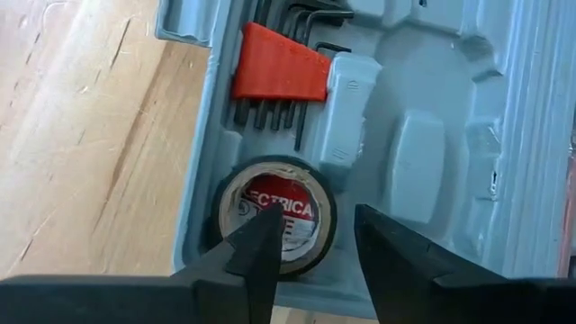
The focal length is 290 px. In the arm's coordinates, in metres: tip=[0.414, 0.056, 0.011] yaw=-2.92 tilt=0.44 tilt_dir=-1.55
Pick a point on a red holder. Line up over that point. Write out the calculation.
Red holder: at (281, 65)
Where the gripper would land: (317, 215)
Offset right in the image ≈ -0.014 m
Offset up in the image ≈ 0.054 m
Image right, in the arm's axes = (cos(yaw), sin(yaw)) = (cos(-2.92), sin(-2.92)) = (-0.976, -0.220)
Image up, in the arm's axes = (-sin(yaw), cos(yaw)) = (0.220, -0.976)
Move = offset right × image right + offset up × image up = -0.014 × (-0.976, -0.220) + 0.054 × (0.220, -0.976) = (0.026, -0.050) m
Target = tip + move = (0.414, 0.056) + (0.026, -0.050) = (0.440, 0.006) m
Length of the move = √(0.026² + (-0.050)²) = 0.056 m
Lined up before the move (within 0.02 m)? 0.056 ≥ 0.02, so no
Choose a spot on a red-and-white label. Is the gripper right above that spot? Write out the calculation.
Red-and-white label: at (286, 192)
Where the gripper would land: (317, 215)
Offset right in the image ≈ -0.012 m
Offset up in the image ≈ 0.009 m
Image right, in the arm's axes = (cos(yaw), sin(yaw)) = (cos(-2.92), sin(-2.92)) = (-0.976, -0.220)
Image up, in the arm's axes = (-sin(yaw), cos(yaw)) = (0.220, -0.976)
Move = offset right × image right + offset up × image up = -0.012 × (-0.976, -0.220) + 0.009 × (0.220, -0.976) = (0.014, -0.006) m
Target = tip + move = (0.414, 0.056) + (0.014, -0.006) = (0.428, 0.050) m
Length of the move = √(0.014² + (-0.006)²) = 0.015 m
Lined up (within 0.02 m)? 0.015 < 0.02, so yes
